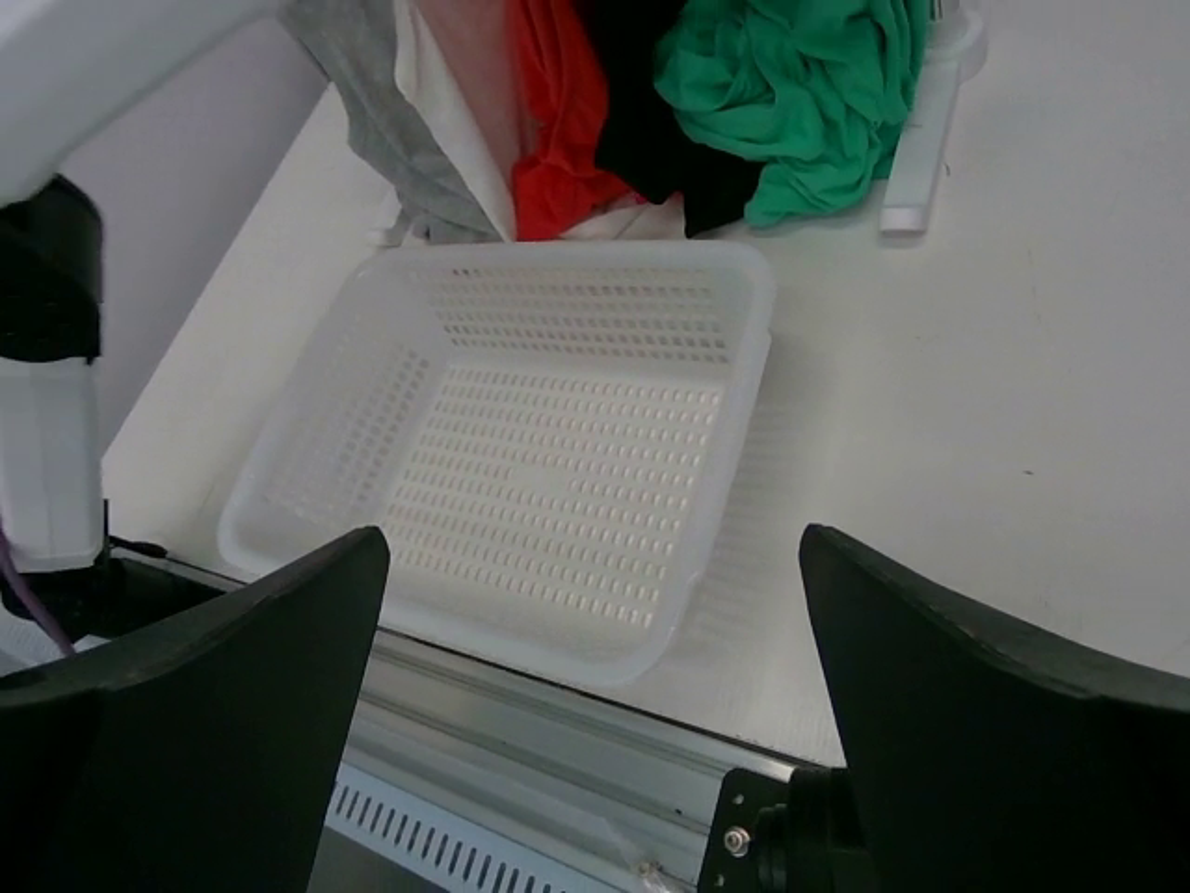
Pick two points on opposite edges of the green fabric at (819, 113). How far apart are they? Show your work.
Actual span: about 16.1 cm
Edge pixels: (675, 113), (908, 113)
Apparent span = 908 - 675 = 233 px
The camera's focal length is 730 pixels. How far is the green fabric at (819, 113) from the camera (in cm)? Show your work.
Depth = focal length * actual span / apparent span = 730 * 16.1 / 233 = 50.4 cm
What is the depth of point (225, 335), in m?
0.81
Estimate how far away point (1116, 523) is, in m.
0.38
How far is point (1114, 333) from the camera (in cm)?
41.8
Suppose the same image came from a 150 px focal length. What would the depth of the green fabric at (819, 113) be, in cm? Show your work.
Depth = focal length * actual span / apparent span = 150 * 16.1 / 233 = 10.4 cm
